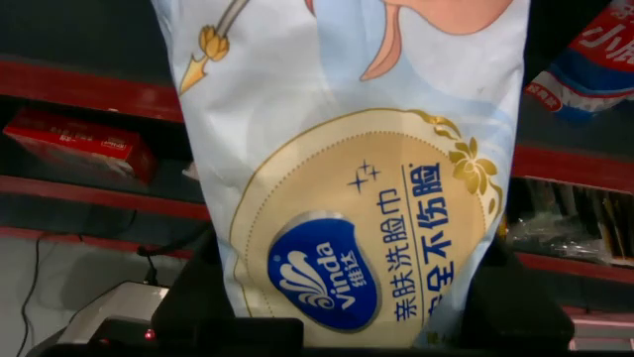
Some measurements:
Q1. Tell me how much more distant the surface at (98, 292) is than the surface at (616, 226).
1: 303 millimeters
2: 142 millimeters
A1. 1

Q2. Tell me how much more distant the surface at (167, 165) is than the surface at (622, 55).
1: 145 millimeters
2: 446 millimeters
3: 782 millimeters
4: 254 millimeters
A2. 2

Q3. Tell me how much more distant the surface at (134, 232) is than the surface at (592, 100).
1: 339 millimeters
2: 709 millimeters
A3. 2

